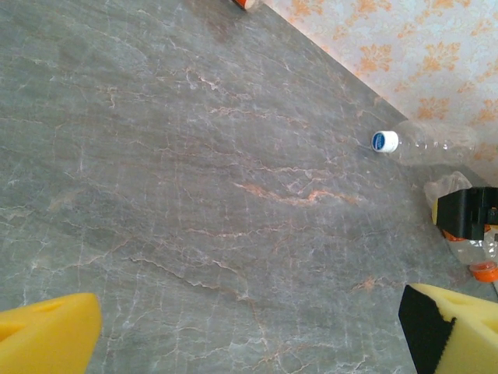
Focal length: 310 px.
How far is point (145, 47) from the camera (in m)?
0.306
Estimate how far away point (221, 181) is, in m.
0.288
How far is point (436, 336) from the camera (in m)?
0.075
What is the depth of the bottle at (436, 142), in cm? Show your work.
Actual size ≈ 15.6 cm
Endpoints: (371, 142), (476, 142)
Size in pixels = 476 − 371 = 105 px
Distance = focal length × actual size ÷ size in pixels = 310 × 15.6 ÷ 105 = 46.1 cm
